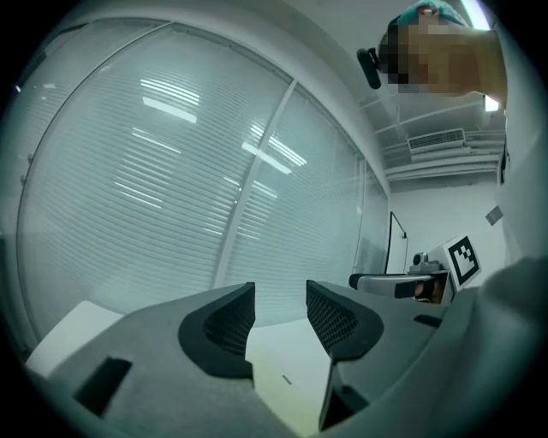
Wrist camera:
What depth would a depth sensor at the camera report for pixel (x=376, y=254)? [centimeters]
=> 137.8
Who's farther from the camera here, pixel (x=282, y=228) or pixel (x=180, y=244)?
=> pixel (x=282, y=228)
Please verify whether the lens is less than 160 cm from pixel (x=320, y=240).
=> Yes
What's the distance to pixel (x=340, y=204) from the camera position? [centimeters]
=> 89.1
Pick the farther one: pixel (x=214, y=146) or pixel (x=360, y=196).
=> pixel (x=360, y=196)
